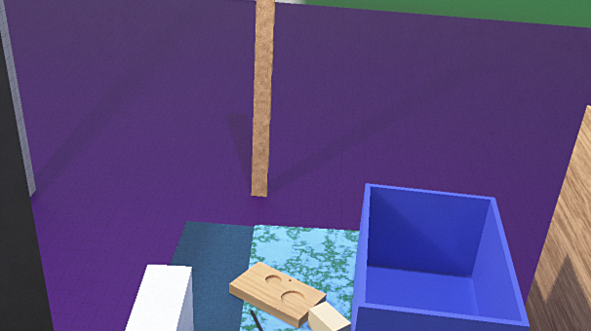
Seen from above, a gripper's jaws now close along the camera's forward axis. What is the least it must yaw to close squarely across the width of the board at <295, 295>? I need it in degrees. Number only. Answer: 35
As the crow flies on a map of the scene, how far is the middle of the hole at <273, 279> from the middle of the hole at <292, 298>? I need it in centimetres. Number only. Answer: 5.7
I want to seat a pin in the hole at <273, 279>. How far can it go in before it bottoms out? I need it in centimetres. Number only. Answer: 0.6
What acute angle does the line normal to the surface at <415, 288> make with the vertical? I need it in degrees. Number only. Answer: 0
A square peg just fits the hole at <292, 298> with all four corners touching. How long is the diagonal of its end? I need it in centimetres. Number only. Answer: 4.1
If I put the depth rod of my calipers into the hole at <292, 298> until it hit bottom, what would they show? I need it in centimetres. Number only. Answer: 0.5
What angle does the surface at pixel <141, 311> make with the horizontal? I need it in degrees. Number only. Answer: 0
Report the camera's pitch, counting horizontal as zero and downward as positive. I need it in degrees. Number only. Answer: 29
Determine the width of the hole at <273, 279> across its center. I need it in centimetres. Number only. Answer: 2.8
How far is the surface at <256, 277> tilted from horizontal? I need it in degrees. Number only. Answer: 0
